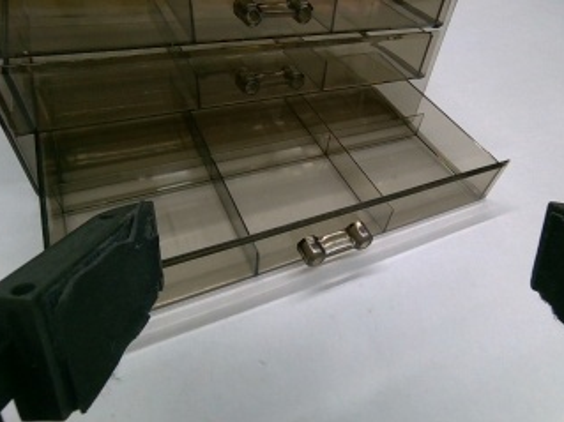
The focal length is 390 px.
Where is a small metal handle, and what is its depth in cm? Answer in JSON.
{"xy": [333, 242], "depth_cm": 17.6}
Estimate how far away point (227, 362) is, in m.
0.148
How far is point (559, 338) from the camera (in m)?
0.178
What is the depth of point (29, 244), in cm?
17.1
